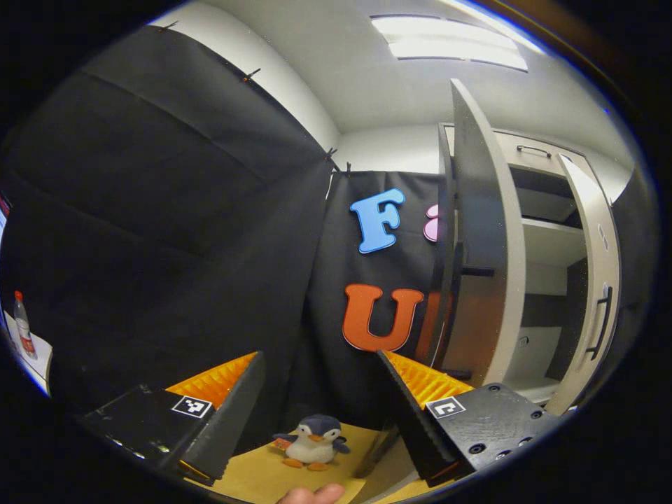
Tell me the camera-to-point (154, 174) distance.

37.7 centimeters

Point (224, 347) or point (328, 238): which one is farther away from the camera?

point (328, 238)

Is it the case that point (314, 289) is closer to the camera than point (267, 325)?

nope

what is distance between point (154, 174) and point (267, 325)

68.0 centimeters

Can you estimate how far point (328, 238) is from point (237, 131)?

66.1 centimeters

